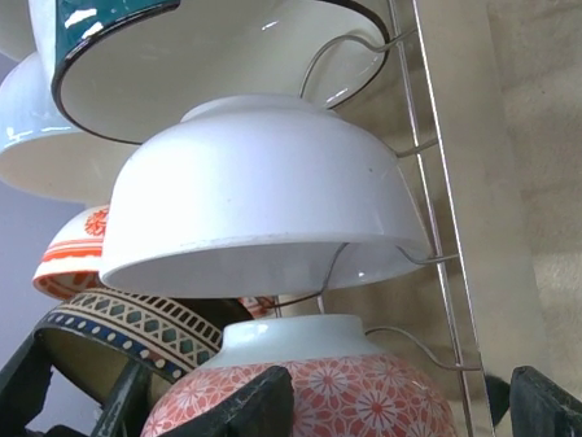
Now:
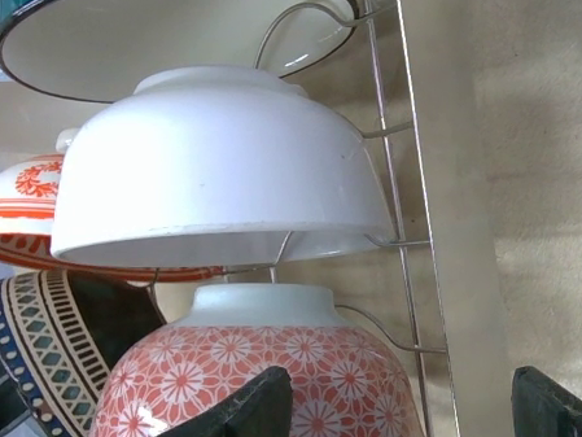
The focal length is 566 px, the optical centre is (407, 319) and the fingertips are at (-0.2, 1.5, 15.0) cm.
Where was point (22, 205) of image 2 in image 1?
[90, 245]
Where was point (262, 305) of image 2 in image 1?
[288, 338]
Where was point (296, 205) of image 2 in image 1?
[321, 217]
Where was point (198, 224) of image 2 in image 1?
[225, 238]
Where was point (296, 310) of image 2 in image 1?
[322, 341]
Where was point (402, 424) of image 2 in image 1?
out of view
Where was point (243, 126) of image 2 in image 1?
[271, 144]
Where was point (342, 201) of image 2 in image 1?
[370, 213]
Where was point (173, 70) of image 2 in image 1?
[212, 101]
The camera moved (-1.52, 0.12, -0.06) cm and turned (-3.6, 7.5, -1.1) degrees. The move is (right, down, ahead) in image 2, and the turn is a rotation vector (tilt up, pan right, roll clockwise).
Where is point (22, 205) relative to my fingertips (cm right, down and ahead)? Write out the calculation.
Match in image 1: (90, 245)
Lens distortion: small
With the camera's turn undone = (90, 245) rotated by (3.6, -7.5, 1.1) degrees = (-18, 193)
Parallax in x = -18 - 22 = -40 px
Pixels from centre = -18 - 407 = -425 px
Depth = (focal length * move right - pixels from centre * move ahead) / parallax = (566 * (-1.52) - (-425) * (-0.06)) / (-40) = (-860.32 - 25.5) / (-40) = -885.82 / (-40) = 22.1 cm
Right of the camera ~ -15.3 cm
Down from the camera ~ -4.5 cm
Offset = (right, down, depth) - fingertips = (-15.3, -4.5, 22.1) - (-0.2, 1.5, 15.0) = (-15.1, -6.0, 7.1) cm
If I closed now, would that point be between the fingertips? no
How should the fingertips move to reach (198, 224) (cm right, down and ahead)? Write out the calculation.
Match in image 1: (225, 238)
Lens distortion: small
With the camera's turn undone = (225, 238) rotated by (3.6, -7.5, 1.1) degrees = (138, 191)
Parallax in x = 138 - 198 = -60 px
Pixels from centre = 138 - 407 = -269 px
Depth = (focal length * move right - pixels from centre * move ahead) / parallax = (566 * (-1.52) - (-269) * (-0.06)) / (-60) = (-860.32 - 16.14) / (-60) = -876.46 / (-60) = 14.6 cm
Right of the camera = (x - centre x) * depth / focal length = (198 - 407) * 14.6 / 566 = -5.4 cm
Down from the camera = (y - centre y) * depth / focal length = (224 - 319) * 14.6 / 566 = -2.5 cm
Offset = (right, down, depth) - fingertips = (-5.4, -2.5, 14.6) - (-0.2, 1.5, 15.0) = (-5.2, -4.0, -0.4) cm
If I closed now, would that point be between the fingertips? no
